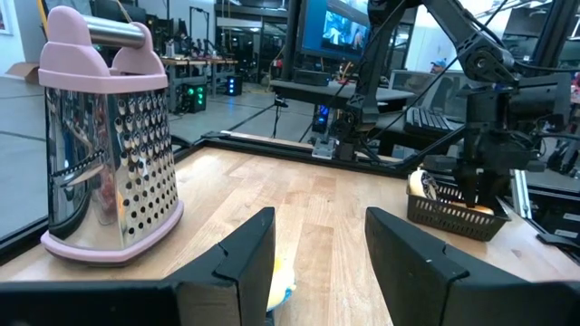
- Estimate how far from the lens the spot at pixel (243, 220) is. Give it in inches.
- Looks like 17.8 inches.
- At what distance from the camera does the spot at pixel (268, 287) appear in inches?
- Maybe 3.6 inches.
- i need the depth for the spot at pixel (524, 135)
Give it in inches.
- Around 17.2 inches.
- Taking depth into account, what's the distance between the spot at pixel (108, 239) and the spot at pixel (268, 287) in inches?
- That's roughly 11.5 inches.
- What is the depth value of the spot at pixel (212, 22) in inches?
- I'd estimate 194.4 inches.
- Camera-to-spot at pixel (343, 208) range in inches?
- Approximately 20.7 inches.
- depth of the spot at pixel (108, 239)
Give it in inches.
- About 12.3 inches from the camera.
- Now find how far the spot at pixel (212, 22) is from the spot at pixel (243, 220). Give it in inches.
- About 208.7 inches apart.
